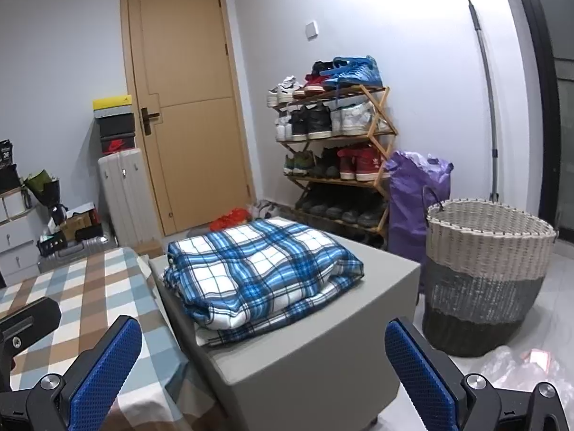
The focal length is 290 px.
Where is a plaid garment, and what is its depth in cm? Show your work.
Pixel: (251, 279)
Endpoints: (180, 298), (350, 252)
Apparent size = √((350 - 180)² + (298 - 252)²) = 176 px
True size ≈ 23.6 cm
Distance from the camera = focal length · true size / apparent size = 290 · 23.6 / 176 = 38.9 cm
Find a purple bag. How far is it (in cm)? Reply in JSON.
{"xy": [412, 172], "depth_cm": 93.8}
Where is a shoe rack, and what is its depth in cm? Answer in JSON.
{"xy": [356, 90], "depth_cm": 104.3}
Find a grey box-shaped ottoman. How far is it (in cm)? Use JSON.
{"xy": [299, 388], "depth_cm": 32.5}
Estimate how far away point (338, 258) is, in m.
0.38
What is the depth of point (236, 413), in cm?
29.6
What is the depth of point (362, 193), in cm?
138.8
